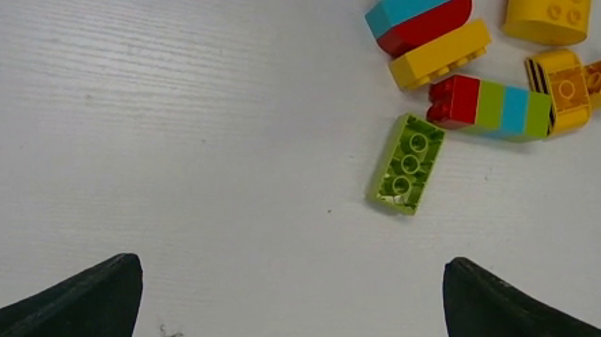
1. If the photo is rotated 90 degrees clockwise, which ends up farther right: the green brick at (401, 177) or the yellow brick at (453, 49)?
The yellow brick.
2. After turning the picture upside down, would the yellow brick at (453, 49) end up nearer the bottom edge than the green brick at (401, 177)?
Yes.
